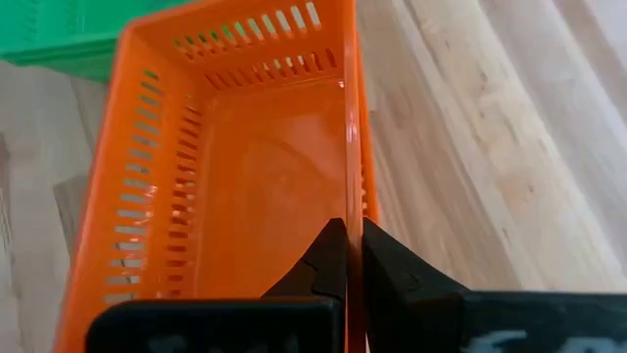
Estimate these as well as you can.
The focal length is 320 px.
The camera's distance to pixel (x=164, y=227) comes out to 15.9 cm.
The camera's distance to pixel (x=512, y=191) comes out to 20.9 cm.
The camera's distance to pixel (x=516, y=277) comes out to 20.1 cm.
The camera's distance to pixel (x=33, y=178) comes out to 26.1 cm.
The camera's distance to pixel (x=485, y=143) comes out to 21.6 cm.
The camera's distance to pixel (x=436, y=258) comes out to 20.9 cm.
The straight-line distance between pixel (x=164, y=227) and pixel (x=516, y=277) is 21.2 cm.
Along the camera's viewing axis, pixel (x=486, y=83) is 22.1 cm out.
